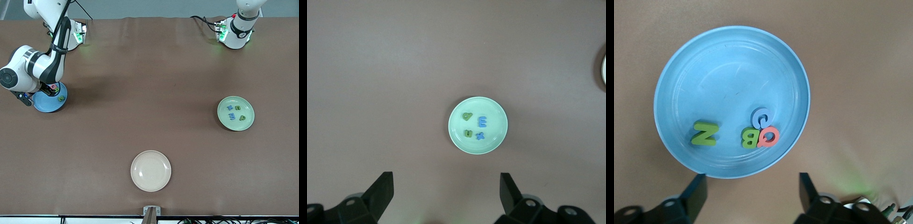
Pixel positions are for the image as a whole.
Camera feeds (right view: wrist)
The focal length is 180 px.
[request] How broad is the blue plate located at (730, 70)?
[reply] 7.7 in
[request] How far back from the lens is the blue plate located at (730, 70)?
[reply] 9.1 in
